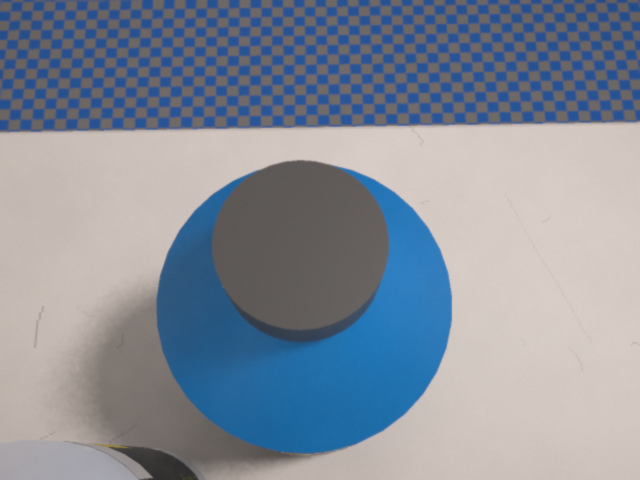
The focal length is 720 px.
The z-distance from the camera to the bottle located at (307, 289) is 12.0 cm.
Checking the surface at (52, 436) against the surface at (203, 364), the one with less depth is the surface at (203, 364).
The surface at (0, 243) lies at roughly 27.7 cm from the camera.
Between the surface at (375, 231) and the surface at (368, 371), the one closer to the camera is the surface at (375, 231).
